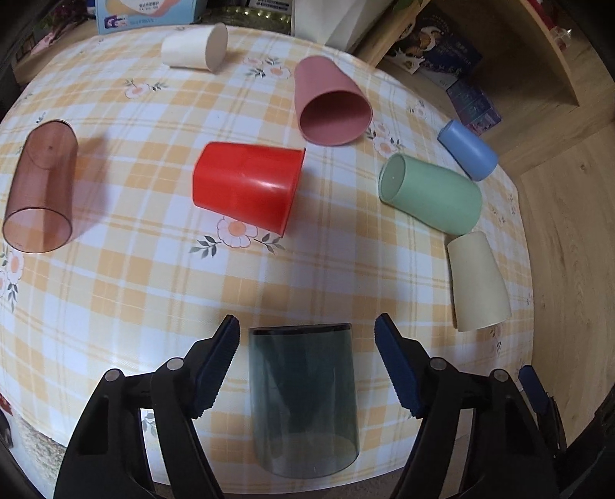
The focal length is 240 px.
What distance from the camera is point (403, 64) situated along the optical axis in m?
0.426

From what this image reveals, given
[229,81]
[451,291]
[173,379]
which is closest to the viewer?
[173,379]

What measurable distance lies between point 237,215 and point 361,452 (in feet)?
0.768

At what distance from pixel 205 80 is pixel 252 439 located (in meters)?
0.357

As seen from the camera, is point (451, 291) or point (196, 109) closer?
point (196, 109)

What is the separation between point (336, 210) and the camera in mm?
211

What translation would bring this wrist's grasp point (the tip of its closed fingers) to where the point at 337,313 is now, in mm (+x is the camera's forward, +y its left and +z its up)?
(57, -26, -13)

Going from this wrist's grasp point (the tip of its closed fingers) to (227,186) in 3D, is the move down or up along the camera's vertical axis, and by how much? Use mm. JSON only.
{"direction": "up", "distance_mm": 76}

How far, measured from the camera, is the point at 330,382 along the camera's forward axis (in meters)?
0.113

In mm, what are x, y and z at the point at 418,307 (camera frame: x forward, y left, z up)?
(219, -115, -54)

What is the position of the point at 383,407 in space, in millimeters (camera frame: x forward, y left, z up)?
(179, -72, -143)

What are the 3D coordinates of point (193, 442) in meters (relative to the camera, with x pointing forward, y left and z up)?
(0.042, 0.030, -0.050)

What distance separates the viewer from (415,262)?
0.760 ft

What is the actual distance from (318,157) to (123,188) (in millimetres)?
183

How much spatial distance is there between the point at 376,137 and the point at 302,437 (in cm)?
30.9

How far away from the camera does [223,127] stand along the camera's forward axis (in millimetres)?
192

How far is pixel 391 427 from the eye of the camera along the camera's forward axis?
6.97 inches

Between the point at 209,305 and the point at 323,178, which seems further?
the point at 323,178

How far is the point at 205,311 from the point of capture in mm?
153

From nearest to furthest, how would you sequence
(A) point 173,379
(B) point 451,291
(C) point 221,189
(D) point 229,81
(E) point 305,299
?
(A) point 173,379, (C) point 221,189, (E) point 305,299, (D) point 229,81, (B) point 451,291

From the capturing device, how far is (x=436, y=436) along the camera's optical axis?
42 mm

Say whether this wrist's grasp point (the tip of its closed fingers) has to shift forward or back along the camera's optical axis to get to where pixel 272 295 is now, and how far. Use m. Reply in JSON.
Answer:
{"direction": "forward", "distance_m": 0.042}

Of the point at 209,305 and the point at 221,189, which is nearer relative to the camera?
the point at 221,189

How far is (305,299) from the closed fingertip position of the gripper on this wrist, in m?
0.050

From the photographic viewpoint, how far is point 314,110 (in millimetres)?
223

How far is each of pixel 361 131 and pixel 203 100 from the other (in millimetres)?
168

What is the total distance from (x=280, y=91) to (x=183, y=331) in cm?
26.6
